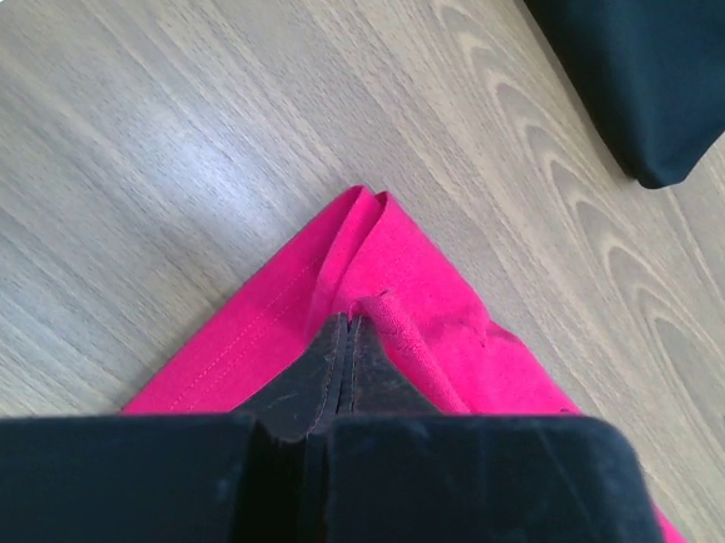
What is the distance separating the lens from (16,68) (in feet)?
0.580

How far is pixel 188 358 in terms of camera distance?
0.197 meters

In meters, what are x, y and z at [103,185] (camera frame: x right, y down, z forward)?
(-0.099, -0.033, 0.188)

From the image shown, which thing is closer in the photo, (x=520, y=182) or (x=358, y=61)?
(x=358, y=61)

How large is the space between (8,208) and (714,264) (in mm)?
370

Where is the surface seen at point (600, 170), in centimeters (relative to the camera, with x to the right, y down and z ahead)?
(13.1, -5.5, 26.5)

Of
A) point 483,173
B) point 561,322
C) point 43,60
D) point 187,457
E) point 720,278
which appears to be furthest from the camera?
point 720,278

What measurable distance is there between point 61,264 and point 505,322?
7.91 inches

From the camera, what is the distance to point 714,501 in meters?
0.316

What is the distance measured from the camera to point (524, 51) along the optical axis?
24.4 centimetres

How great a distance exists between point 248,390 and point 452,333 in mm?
96

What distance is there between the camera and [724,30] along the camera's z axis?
24.5cm

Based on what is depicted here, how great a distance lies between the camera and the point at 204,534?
0.031 metres

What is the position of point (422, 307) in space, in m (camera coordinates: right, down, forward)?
(0.028, 0.016, 0.225)

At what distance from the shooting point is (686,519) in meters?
0.308

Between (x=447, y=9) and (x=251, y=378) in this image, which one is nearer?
(x=251, y=378)

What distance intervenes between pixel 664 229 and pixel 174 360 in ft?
0.902

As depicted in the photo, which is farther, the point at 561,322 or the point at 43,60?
the point at 561,322

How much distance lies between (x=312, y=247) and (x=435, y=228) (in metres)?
0.062

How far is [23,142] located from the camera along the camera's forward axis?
17.9 cm

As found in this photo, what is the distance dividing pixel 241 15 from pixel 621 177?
214 mm

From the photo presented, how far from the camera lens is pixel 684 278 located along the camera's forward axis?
0.959 ft

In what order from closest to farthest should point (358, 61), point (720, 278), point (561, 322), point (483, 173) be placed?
point (358, 61) → point (483, 173) → point (561, 322) → point (720, 278)
